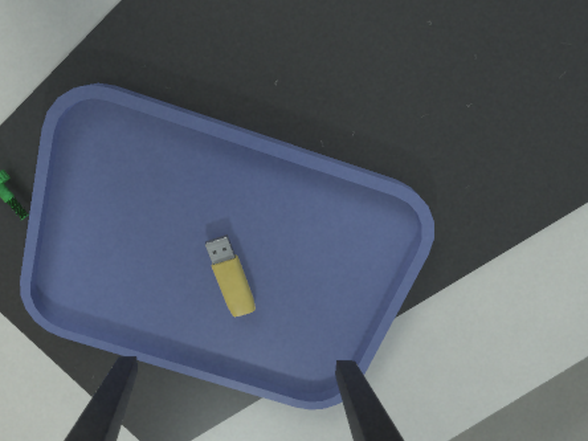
Q1. Which direction and how far sideways to align the fingertips with the tray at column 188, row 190 (m)? Number only. Count left as positive.
A1. 0.024

Q2. From the tips of the fingers, how far is it to the bolt (m)? Number only.
A2. 0.156

Q3. How big is the gap between the gripper tips and the plug (m)? Number only.
A3. 0.091

Q4. What depth would a depth sensor at the camera report for the tray (m)? Number only.
A4. 0.257

Q5. Am I, at my fingertips, closer than 0.2 meters to the spot at column 236, row 4? True or false?
A5. true

Q6. With depth held fixed, what translation aligns the gripper with the spot at column 12, row 40 (m)? Number only. Use signs: + is left and up.
A6. [0.103, 0.105]

